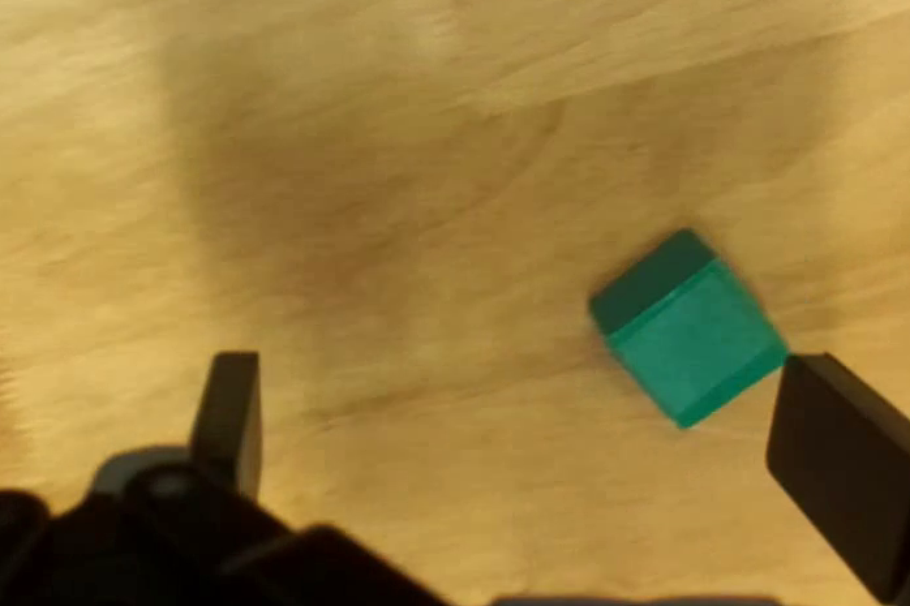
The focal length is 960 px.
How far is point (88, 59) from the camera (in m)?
0.235
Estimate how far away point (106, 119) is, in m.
0.240
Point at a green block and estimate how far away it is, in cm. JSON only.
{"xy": [685, 325], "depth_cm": 23.4}
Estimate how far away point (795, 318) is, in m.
0.254
